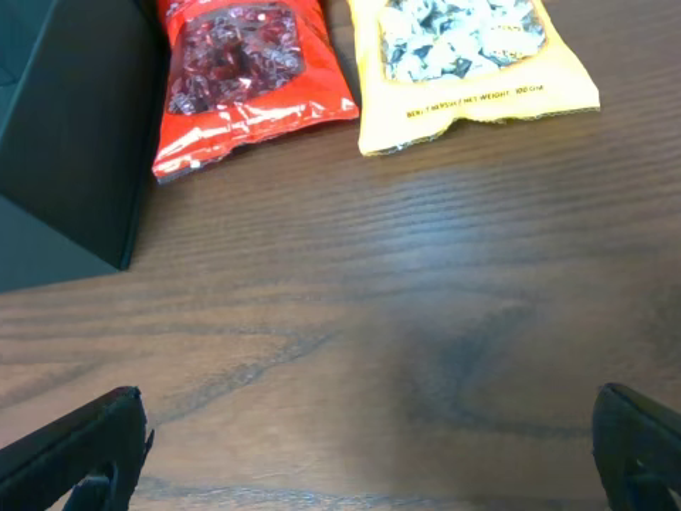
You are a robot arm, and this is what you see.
what's the forward distance to the yellow packet from the fingertips along the gripper's axis
I need it in cm.
Answer:
17.0 centimeters
Which way and how far, horizontally and vertically, to line the fingers up with the yellow packet, in cm?
Answer:
right: 4.7 centimeters and up: 6.5 centimeters
